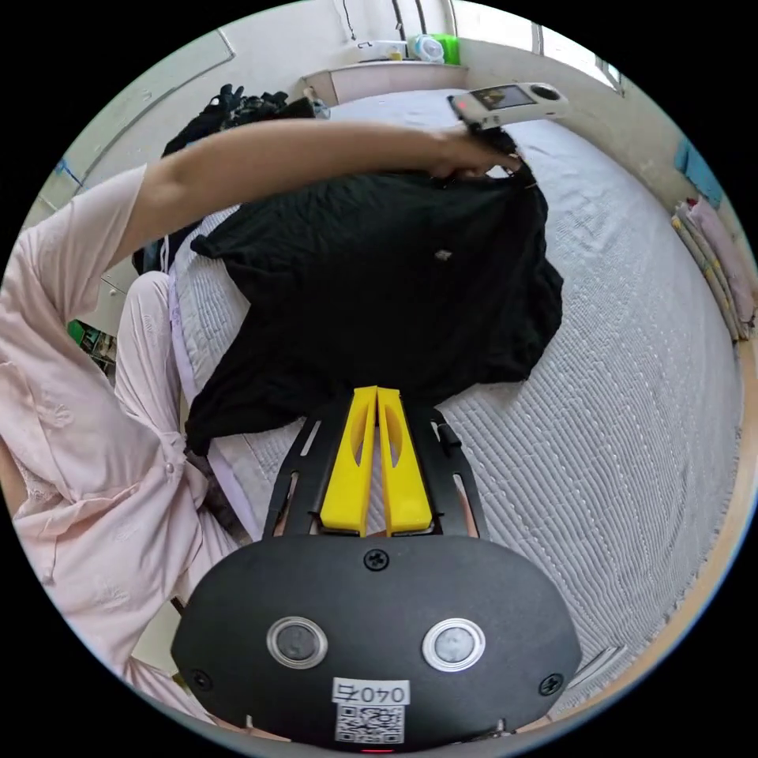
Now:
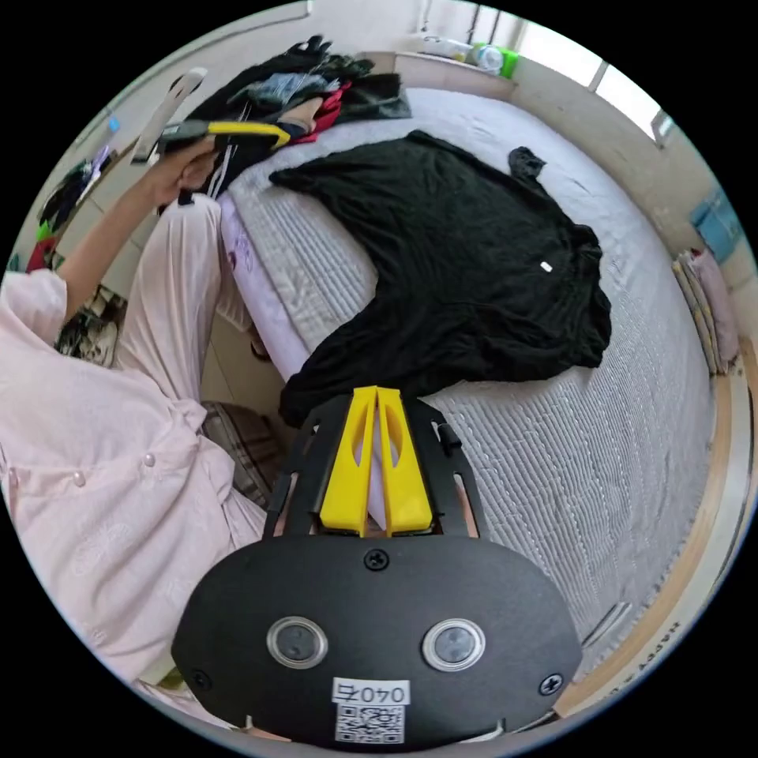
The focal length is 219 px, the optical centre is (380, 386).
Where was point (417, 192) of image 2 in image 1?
[291, 224]
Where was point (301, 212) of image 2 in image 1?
[207, 277]
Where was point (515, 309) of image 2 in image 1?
[368, 329]
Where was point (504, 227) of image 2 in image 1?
[384, 225]
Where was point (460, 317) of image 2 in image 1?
[296, 357]
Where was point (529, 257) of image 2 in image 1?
[411, 251]
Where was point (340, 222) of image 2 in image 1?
[228, 280]
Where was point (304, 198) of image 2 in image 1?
[211, 263]
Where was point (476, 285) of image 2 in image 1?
[321, 314]
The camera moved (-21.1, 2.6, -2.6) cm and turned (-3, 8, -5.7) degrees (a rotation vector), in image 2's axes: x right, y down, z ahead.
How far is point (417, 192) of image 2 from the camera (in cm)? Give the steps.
In image 1: (291, 224)
Lens distortion: too large to triangulate
Estimated depth ≈ 27.0 cm
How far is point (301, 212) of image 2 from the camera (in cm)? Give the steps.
In image 1: (207, 277)
Lens distortion: too large to triangulate
Estimated depth ≈ 27.2 cm
